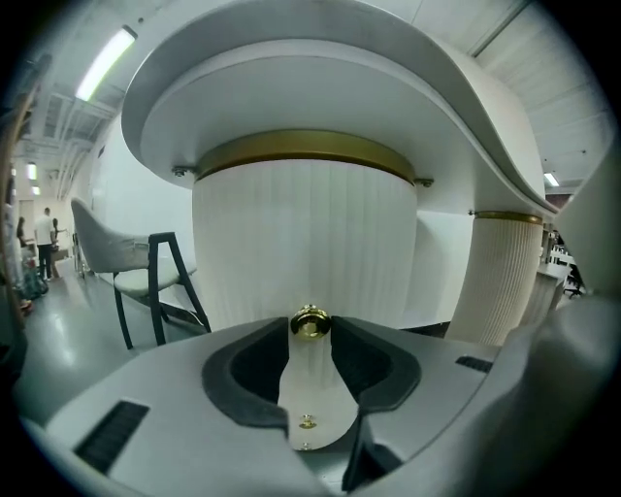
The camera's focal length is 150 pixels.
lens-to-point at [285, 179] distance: 0.099 m.
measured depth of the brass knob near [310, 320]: 0.096 m.
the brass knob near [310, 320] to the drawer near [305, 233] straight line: 0.062 m.
